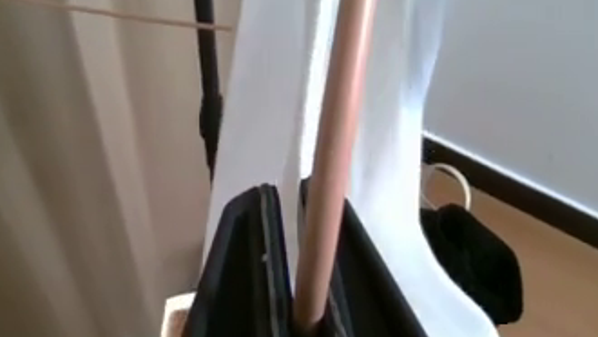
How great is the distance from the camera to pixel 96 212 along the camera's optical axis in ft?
3.125

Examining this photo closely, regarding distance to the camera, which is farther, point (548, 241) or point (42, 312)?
point (548, 241)

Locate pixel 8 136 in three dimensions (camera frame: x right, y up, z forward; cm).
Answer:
(-38.5, 4.3, 75.3)

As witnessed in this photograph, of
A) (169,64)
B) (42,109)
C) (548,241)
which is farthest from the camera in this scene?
(548,241)

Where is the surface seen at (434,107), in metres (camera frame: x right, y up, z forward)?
(0.382, 0.170, 1.763)

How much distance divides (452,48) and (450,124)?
0.768 ft

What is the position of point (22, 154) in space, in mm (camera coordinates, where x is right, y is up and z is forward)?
(-382, 20, 785)

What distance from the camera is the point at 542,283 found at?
4.968 feet

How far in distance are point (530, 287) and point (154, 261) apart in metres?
0.944

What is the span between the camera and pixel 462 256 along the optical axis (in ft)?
3.566

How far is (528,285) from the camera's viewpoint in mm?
1508

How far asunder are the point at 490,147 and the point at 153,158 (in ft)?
3.453

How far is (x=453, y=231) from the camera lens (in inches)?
43.52

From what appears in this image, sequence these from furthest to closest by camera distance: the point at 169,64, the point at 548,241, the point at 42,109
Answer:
1. the point at 548,241
2. the point at 169,64
3. the point at 42,109

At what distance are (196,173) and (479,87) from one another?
869mm

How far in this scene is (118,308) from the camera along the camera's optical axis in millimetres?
1129

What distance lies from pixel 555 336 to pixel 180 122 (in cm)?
100.2

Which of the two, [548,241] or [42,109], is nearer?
[42,109]

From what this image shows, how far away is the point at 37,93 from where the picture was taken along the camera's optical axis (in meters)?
0.759

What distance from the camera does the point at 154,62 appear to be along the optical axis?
2.964 ft

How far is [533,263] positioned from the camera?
5.147 feet

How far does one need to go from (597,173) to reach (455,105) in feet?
1.303
